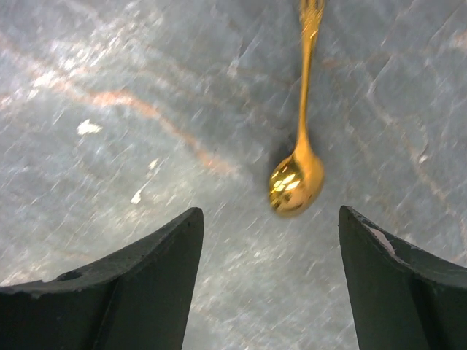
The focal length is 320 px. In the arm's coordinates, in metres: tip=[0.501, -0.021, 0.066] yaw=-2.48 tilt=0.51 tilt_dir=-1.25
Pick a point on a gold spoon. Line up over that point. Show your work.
Gold spoon: pixel (297, 178)
Spot straight below the gripper: (254, 174)
Error right in the image ≈ 0.026 m
Error up in the image ≈ -0.002 m
Image right, in the arm's axes = (cos(yaw), sin(yaw)) = (cos(-2.48), sin(-2.48)) = (-0.789, -0.614)
Image up, in the arm's axes = (-sin(yaw), cos(yaw)) = (0.614, -0.789)
Move = error right · image right + error up · image up = 0.026 · (-0.789, -0.614) + (-0.002) · (0.614, -0.789) = (-0.022, -0.014) m
Goal = tip + move = (0.501, -0.021) + (-0.022, -0.014) = (0.479, -0.035) m
Distance to move = √((-0.022)² + (-0.014)²) = 0.026 m
Lined up to begin with (within 0.02 m)? 0.026 ≥ 0.02, so no
